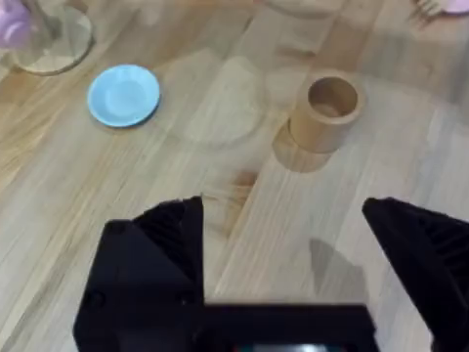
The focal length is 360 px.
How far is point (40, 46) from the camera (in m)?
0.42
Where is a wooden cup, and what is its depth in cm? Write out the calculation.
Pixel: (330, 98)
Edge pixels: (302, 148), (345, 76)
Span in the image = sqrt((345 - 302)^2 + (148 - 76)^2) = 84 px
Physical span ≈ 7.7 cm
Depth = focal length * physical span / span in the image = 360 * 7.7 / 84 = 33.0 cm
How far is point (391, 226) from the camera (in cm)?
15.6
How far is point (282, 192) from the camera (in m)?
0.35
